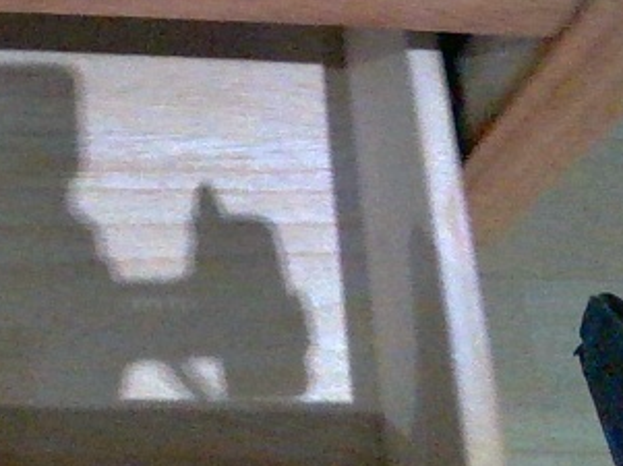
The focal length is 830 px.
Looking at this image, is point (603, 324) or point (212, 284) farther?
point (212, 284)

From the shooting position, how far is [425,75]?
24.8cm

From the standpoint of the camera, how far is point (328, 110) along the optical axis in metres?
0.34

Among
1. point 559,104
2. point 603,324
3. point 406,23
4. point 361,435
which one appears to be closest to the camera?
point 603,324

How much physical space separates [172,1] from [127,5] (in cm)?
1.1

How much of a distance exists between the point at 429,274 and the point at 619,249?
1.595 ft

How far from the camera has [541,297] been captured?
65.6 centimetres

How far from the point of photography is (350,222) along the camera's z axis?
1.037ft

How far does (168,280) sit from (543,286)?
424 mm

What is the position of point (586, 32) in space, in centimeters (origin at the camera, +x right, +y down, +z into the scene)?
(6.7, -5.0, 21.3)

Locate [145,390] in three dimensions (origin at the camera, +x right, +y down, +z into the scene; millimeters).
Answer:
(-56, 53, 281)

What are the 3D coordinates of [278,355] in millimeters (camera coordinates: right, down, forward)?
(-12, 42, 294)

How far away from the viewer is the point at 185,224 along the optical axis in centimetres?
30.8

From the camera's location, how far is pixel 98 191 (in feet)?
1.00

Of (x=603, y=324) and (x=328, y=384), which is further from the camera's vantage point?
(x=328, y=384)

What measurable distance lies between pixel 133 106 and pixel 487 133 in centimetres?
13.9

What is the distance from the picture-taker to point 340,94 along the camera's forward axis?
339 mm

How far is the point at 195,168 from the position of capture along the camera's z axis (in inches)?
12.50

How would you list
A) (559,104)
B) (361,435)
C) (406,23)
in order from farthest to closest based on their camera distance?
(361,435) → (559,104) → (406,23)

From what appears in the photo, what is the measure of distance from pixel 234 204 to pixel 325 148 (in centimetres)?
4.3

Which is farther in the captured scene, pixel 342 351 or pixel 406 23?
pixel 342 351

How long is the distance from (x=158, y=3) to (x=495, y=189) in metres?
0.15

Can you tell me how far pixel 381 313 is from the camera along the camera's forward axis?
0.961 feet
